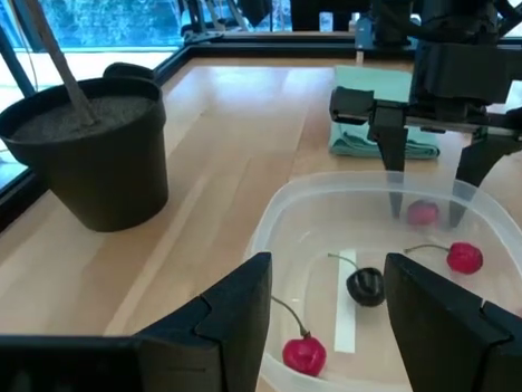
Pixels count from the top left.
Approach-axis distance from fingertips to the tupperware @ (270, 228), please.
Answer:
12.3 centimeters
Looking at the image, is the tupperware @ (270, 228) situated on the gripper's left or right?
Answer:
Left
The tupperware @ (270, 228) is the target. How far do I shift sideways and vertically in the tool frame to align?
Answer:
2.7 centimeters to the left and 4.1 centimeters down
